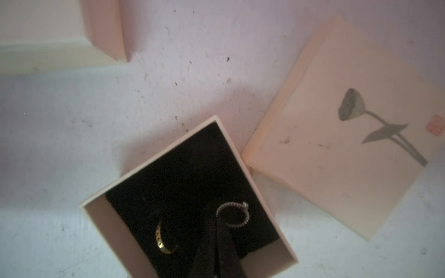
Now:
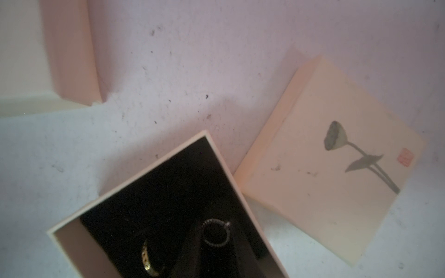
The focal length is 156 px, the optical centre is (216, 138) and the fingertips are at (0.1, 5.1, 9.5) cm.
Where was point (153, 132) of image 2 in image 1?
[173, 93]
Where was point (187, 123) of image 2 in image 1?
[207, 86]
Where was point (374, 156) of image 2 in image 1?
[397, 125]
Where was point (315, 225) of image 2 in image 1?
[326, 198]
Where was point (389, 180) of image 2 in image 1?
[414, 151]
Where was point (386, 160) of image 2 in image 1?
[411, 129]
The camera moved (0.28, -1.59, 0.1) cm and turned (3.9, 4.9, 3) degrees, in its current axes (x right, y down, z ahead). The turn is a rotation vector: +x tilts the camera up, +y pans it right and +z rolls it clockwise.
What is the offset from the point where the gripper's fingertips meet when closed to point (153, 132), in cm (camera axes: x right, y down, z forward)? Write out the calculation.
Match in image 1: (173, 93)
Lens distortion: small, but non-square pixels can throw off triangulation
Estimated depth: about 10.6 cm
Right of the camera = (x - centre x) * depth / focal length = (153 - 216) * 10.6 / 156 = -4.3 cm
Down from the camera = (y - centre y) * depth / focal length = (132 - 138) * 10.6 / 156 = -0.4 cm
From the fingertips = (right, down, depth) - fingertips = (-4.3, -0.4, 10.6) - (0.1, 5.1, 9.5) = (-4.4, -5.5, 1.1) cm
Between the fingers? no
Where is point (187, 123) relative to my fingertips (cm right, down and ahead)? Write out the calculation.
Match in image 1: (207, 86)
Lens distortion: small, but non-square pixels can throw off triangulation
Estimated depth: about 10.8 cm
Right of the camera = (x - centre x) * depth / focal length = (187 - 216) * 10.8 / 156 = -2.0 cm
Down from the camera = (y - centre y) * depth / focal length = (123 - 138) * 10.8 / 156 = -1.0 cm
From the fingertips = (right, down, depth) - fingertips = (-2.0, -1.0, 10.8) - (0.1, 5.1, 9.5) = (-2.1, -6.1, 1.3) cm
Between the fingers? no
